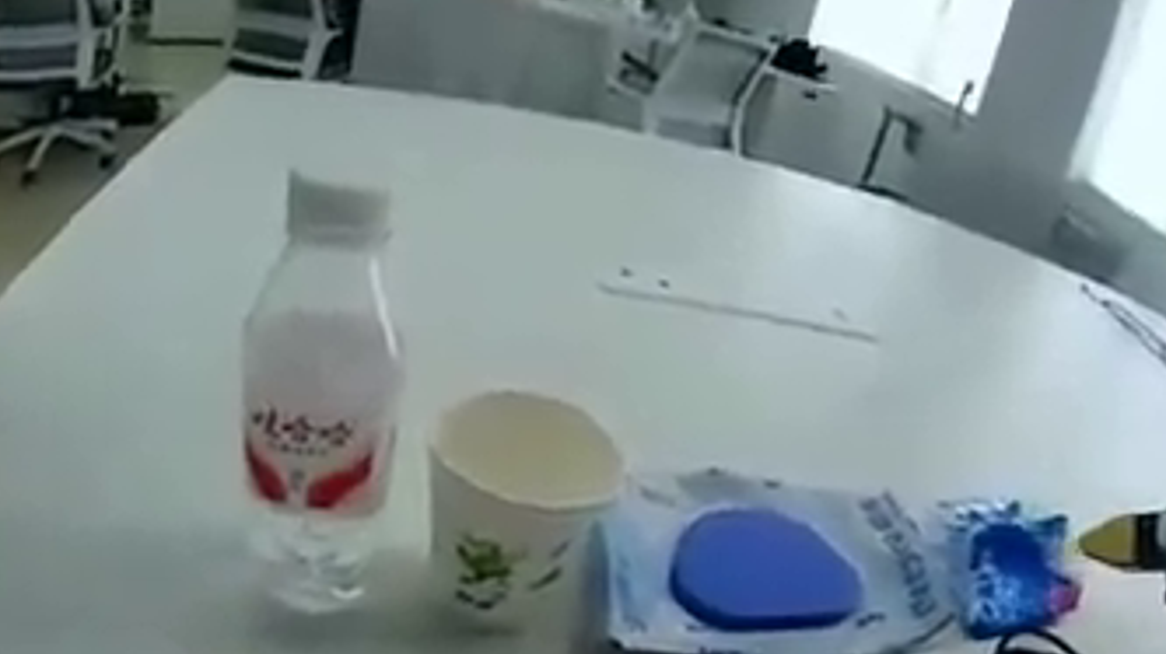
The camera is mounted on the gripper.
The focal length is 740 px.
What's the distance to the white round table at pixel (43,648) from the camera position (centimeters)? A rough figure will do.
25

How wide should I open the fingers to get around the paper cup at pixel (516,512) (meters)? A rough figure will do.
0.06

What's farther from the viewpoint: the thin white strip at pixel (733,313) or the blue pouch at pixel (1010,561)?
thin white strip

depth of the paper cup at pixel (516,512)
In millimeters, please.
255

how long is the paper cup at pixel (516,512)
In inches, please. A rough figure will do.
4

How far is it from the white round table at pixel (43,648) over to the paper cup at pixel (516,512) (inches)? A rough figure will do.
8

